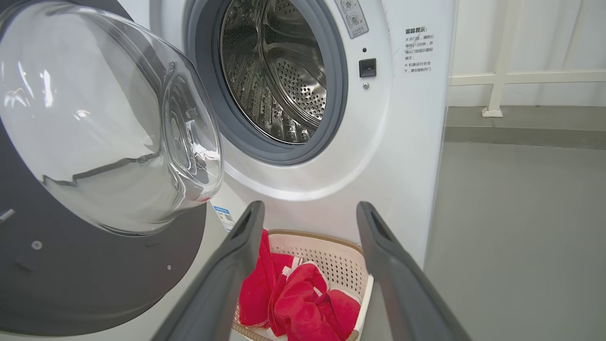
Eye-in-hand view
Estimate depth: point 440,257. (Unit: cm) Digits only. 58.1
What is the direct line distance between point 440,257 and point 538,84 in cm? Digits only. 97.4
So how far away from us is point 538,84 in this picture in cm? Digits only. 94.5
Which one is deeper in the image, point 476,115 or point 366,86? point 476,115
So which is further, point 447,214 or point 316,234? point 447,214
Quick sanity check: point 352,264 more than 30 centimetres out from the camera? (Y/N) Y
